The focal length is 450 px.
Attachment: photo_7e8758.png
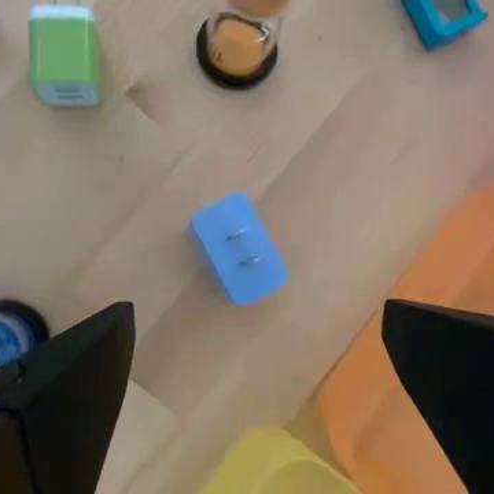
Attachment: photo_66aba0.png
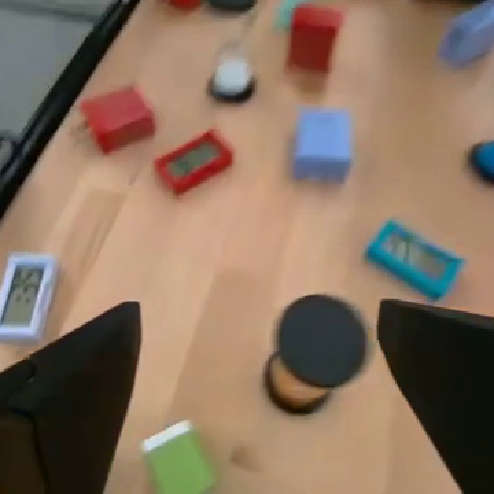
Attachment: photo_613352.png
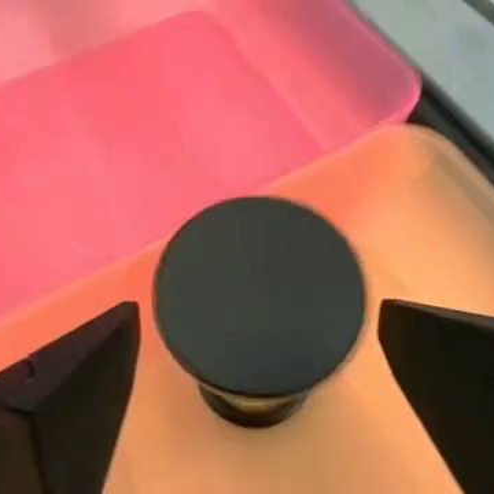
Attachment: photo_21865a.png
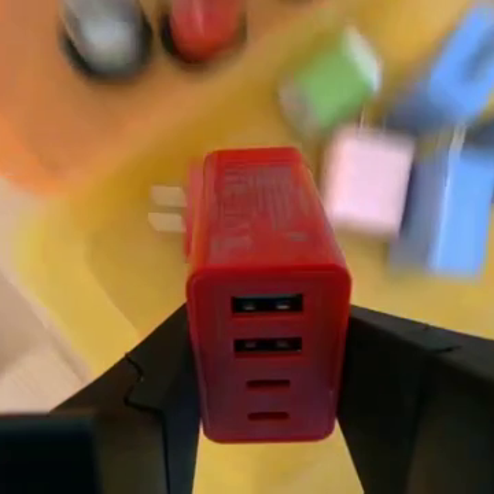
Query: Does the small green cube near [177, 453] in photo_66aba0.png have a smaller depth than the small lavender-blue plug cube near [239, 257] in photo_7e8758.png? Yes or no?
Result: No.
